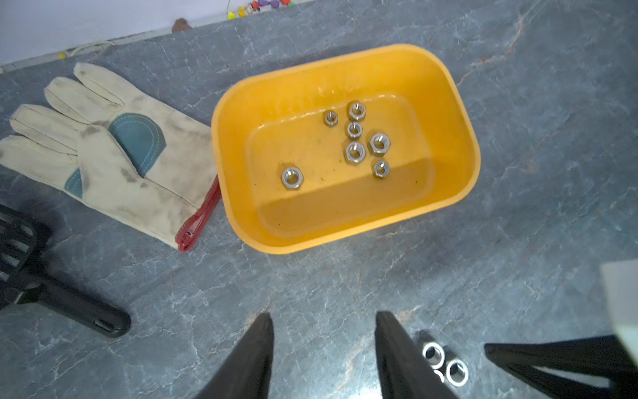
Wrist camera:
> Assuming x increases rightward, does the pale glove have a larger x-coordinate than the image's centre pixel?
no
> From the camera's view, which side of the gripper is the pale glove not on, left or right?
right
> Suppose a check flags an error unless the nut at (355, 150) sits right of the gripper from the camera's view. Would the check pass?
yes
